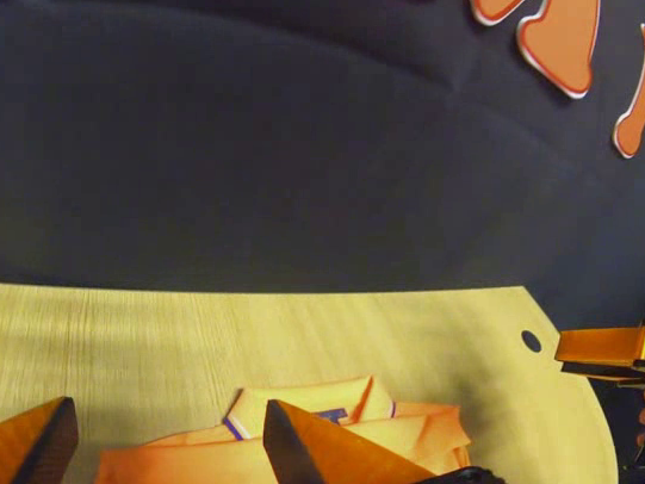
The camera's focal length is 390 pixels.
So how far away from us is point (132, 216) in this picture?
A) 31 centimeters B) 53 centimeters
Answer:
A
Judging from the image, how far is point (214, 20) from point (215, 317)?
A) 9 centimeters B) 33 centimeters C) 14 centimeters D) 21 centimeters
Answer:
B
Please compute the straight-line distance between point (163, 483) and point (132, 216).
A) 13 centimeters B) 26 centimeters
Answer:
B
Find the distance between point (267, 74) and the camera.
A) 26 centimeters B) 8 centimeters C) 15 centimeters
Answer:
A
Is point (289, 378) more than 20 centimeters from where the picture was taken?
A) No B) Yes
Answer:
B
